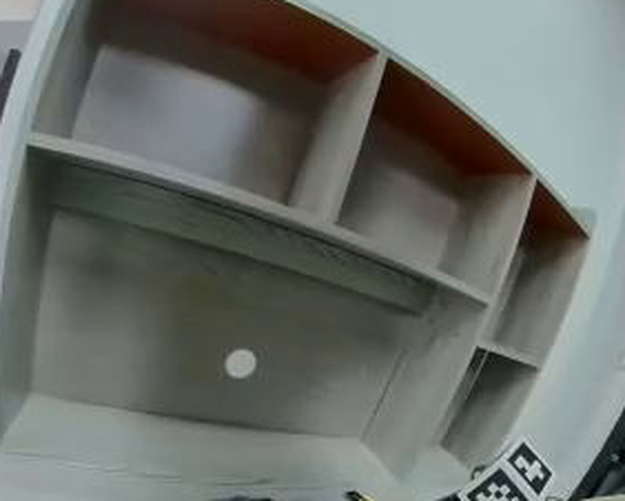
Measured from the camera, the point at (411, 320) sits behind the point at (72, 54) by 0.328 m.
Measured from the camera, the point at (242, 309) sits behind the point at (138, 459) by 0.160 m.
Measured from the camera, the point at (242, 468) sits behind the point at (3, 291) by 0.145 m.
The z-distance from the camera to the point at (249, 464) is 0.396 m.
